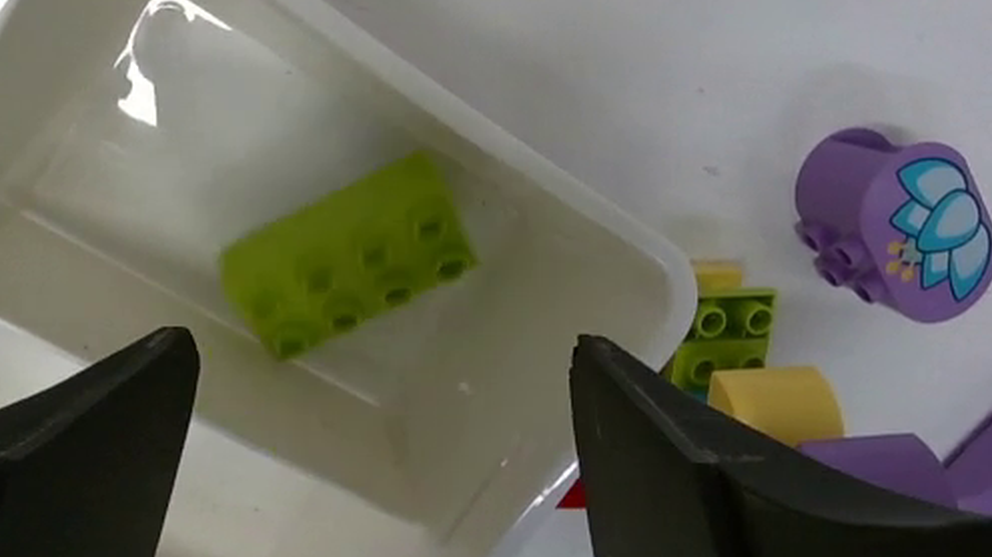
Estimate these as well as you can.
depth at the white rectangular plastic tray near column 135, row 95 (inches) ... 8.5
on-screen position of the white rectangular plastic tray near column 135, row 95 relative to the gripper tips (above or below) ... above
